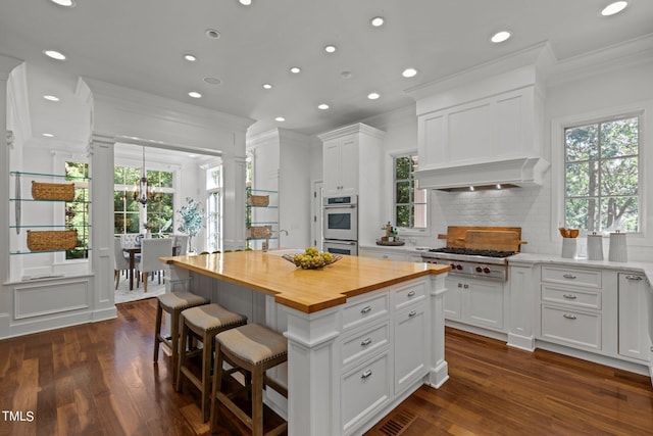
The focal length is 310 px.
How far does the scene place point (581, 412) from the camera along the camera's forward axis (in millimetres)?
2086

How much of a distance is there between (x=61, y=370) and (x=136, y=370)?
25.2 inches

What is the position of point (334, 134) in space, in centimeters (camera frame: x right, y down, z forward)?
(12, -136, 508)

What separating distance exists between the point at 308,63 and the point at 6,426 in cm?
384

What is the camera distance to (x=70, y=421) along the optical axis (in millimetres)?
1982

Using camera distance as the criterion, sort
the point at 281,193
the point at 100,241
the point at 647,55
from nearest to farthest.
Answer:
the point at 647,55 → the point at 100,241 → the point at 281,193

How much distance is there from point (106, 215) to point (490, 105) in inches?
191

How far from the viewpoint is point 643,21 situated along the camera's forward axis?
2666mm

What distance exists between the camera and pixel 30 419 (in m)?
2.02

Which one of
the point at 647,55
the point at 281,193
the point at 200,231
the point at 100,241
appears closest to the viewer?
the point at 647,55

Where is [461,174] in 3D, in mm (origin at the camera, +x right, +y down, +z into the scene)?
(1591, -516, 3668)

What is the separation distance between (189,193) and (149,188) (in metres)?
2.21

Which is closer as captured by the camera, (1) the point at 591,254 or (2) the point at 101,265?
(1) the point at 591,254

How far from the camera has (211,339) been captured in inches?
82.0

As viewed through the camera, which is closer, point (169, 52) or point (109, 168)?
point (169, 52)

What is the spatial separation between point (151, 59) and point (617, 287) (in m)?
5.03

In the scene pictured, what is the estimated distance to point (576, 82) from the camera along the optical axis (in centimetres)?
342

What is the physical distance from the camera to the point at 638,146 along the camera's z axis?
3.14m

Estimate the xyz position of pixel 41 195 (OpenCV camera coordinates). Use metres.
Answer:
(-3.37, -0.27, 3.69)

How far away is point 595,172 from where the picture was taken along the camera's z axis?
3391 mm

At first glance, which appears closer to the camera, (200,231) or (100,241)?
(100,241)

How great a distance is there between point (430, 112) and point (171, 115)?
11.9 feet

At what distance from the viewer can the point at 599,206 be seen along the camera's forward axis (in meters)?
3.35
